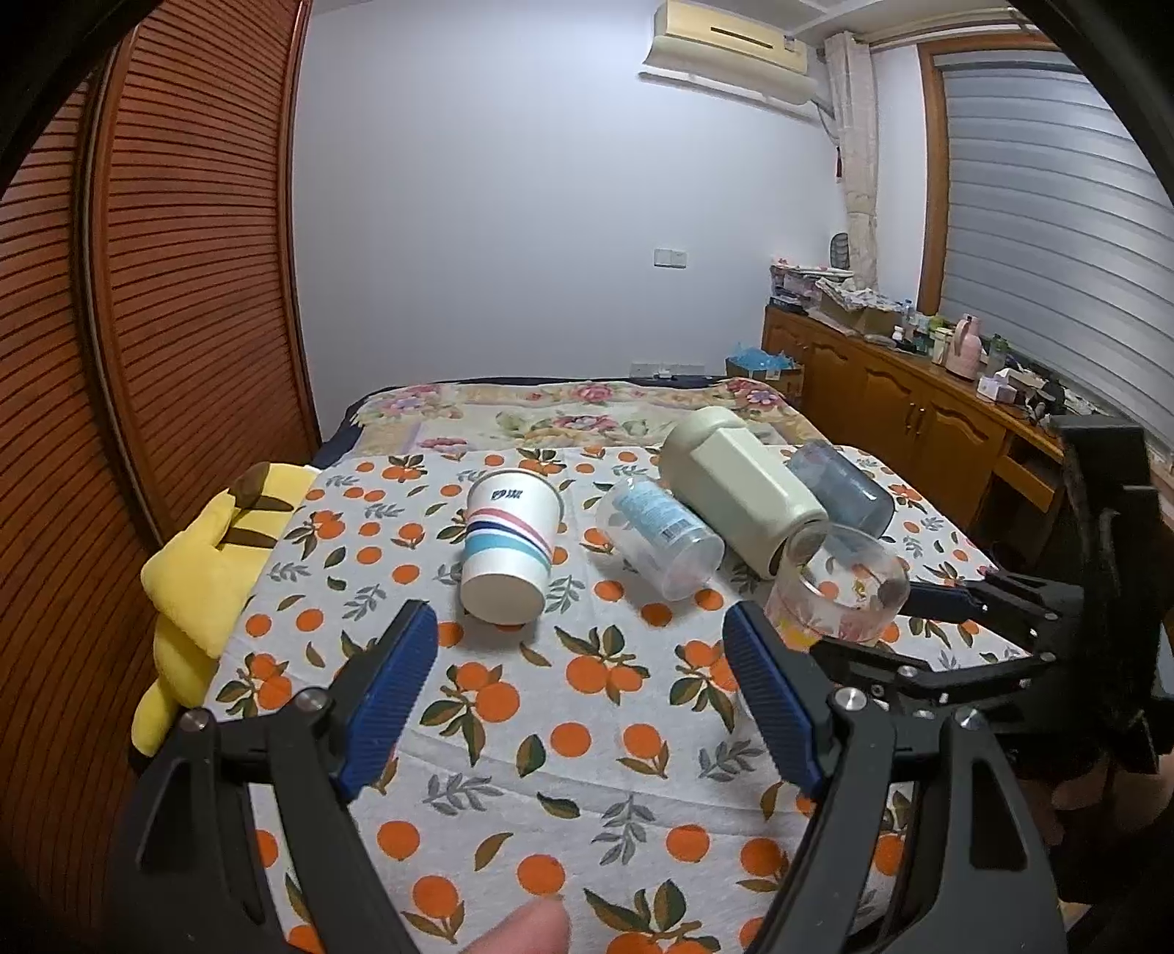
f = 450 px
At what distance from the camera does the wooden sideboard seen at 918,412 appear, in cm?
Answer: 128.0 centimetres.
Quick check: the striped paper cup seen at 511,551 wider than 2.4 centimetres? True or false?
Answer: True.
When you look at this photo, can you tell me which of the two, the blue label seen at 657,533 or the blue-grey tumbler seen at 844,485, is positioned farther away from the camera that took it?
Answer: The blue-grey tumbler.
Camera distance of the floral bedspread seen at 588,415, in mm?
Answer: 1258 millimetres.
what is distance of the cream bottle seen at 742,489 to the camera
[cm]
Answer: 30.9 centimetres.
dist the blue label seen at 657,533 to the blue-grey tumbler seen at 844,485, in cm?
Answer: 18.8 centimetres.
